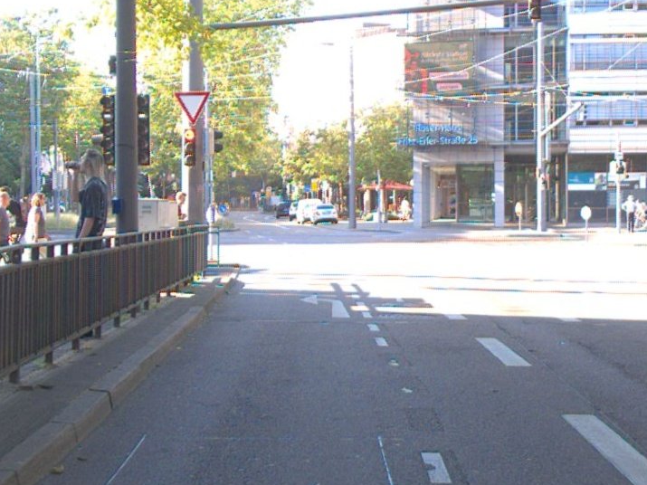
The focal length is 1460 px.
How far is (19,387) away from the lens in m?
10.5

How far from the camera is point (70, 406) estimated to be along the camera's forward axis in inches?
391

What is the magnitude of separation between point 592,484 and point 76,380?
4.55 m

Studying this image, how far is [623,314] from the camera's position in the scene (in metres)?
20.6

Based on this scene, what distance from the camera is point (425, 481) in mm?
8192

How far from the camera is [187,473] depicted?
851 cm

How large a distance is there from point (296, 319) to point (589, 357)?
5.41m

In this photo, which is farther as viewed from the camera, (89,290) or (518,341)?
(518,341)

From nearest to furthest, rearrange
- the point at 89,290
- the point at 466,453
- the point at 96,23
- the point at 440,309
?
1. the point at 466,453
2. the point at 89,290
3. the point at 440,309
4. the point at 96,23

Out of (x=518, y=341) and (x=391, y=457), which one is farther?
(x=518, y=341)

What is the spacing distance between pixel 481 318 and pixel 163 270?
4602 mm

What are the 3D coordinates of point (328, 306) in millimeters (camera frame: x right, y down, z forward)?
(66, 904, 21682)

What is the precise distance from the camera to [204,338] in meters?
16.7

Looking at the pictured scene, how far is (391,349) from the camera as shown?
15425 millimetres

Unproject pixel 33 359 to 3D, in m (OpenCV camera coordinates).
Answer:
(-2.19, 0.84, 11.16)

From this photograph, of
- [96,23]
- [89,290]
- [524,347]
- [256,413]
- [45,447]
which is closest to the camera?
[45,447]

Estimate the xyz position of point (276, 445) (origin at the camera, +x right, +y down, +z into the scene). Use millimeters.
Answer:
(-299, 1244, 9444)

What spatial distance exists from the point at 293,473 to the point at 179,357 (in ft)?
19.8

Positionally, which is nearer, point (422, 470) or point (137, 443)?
point (422, 470)

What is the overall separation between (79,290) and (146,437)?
13.4 ft

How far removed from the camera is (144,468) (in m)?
8.58

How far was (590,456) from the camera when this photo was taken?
904 centimetres

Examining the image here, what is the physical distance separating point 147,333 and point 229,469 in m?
7.10
